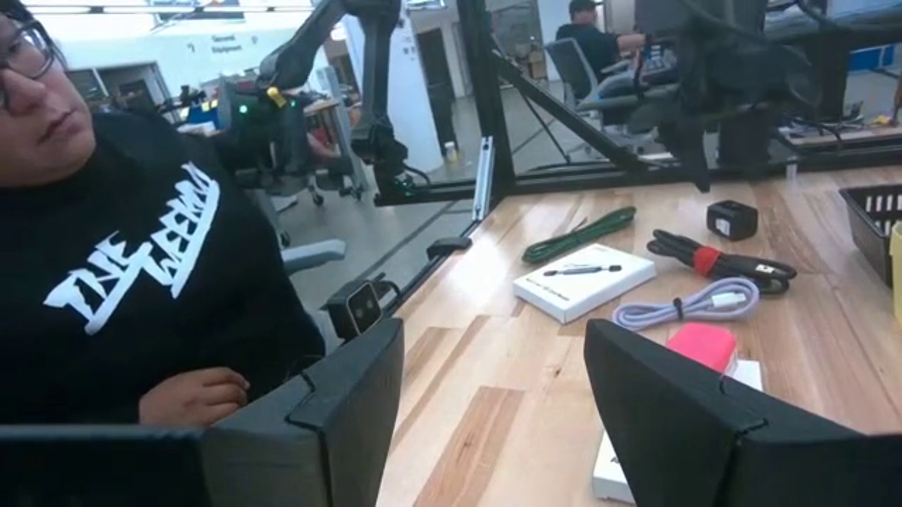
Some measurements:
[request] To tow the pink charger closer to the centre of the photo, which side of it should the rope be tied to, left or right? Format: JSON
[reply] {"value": "left"}
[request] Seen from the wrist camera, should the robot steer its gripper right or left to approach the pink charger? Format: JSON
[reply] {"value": "right"}
